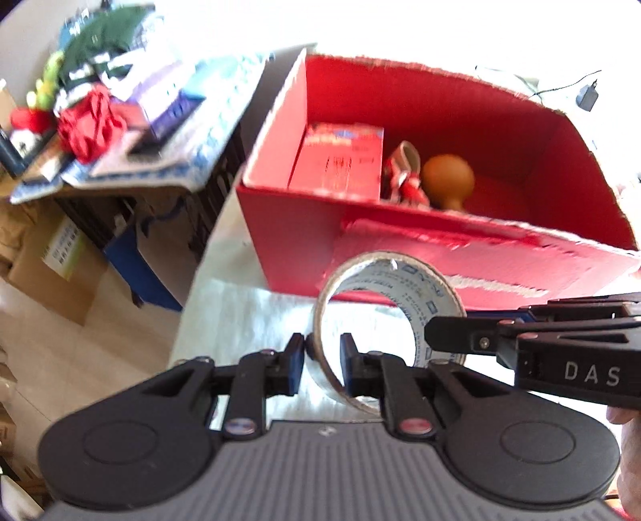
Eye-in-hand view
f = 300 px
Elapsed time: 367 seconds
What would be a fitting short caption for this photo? Gripper holding tape beside a red box
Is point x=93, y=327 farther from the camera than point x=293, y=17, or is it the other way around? Point x=93, y=327, by depth.
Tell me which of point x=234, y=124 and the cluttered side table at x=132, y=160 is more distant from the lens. Point x=234, y=124 is the farther one.
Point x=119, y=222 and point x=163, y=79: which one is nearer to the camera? It's point x=163, y=79.
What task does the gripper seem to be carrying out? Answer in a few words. Picking up or placing a tape roll
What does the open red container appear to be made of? It seems to be made of cardboard.
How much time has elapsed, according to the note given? The elapsed time is 367 seconds.
